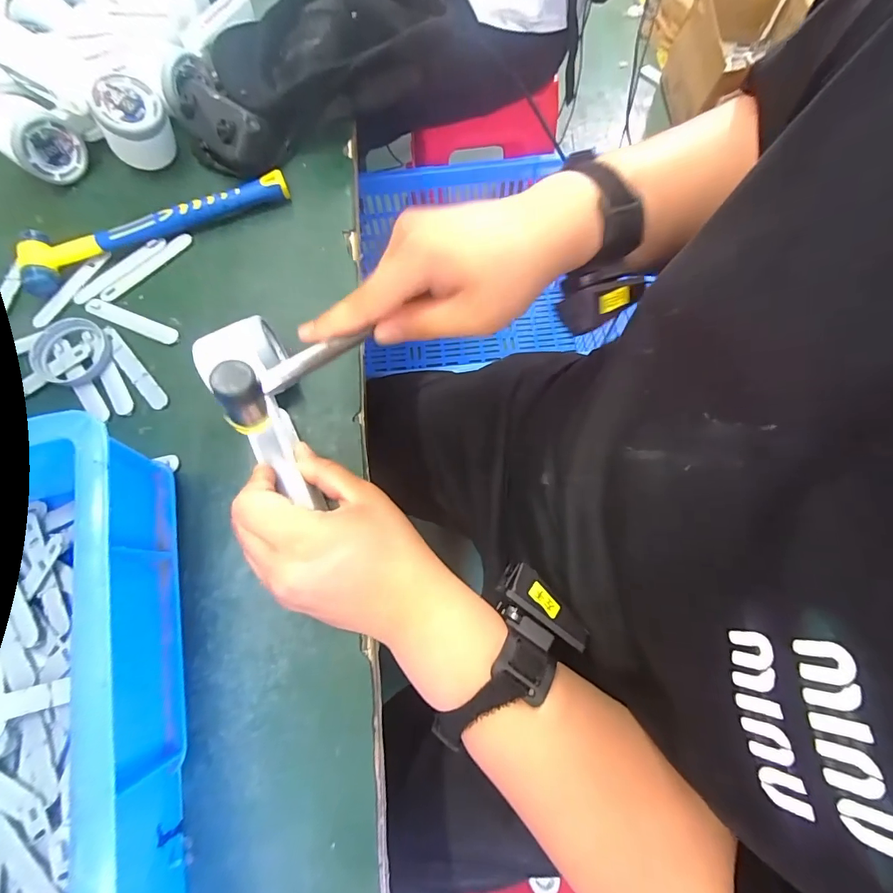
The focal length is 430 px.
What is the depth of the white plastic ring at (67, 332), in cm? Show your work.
Edge pixels: (28, 352), (112, 352)
True size ~ 7.1 cm
Size in pixels = 112 - 28 = 84 px
Distance from the camera = focal length * true size / size in pixels = 430 * 7.1 / 84 = 36.3 cm
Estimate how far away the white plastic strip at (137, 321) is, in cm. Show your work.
Edge pixels: (86, 304), (178, 341)
True size ~ 8.6 cm
Size in pixels = sqrt((178 - 86)**2 + (341 - 304)**2) = 99 px
Distance from the camera = focal length * true size / size in pixels = 430 * 8.6 / 99 = 37.4 cm
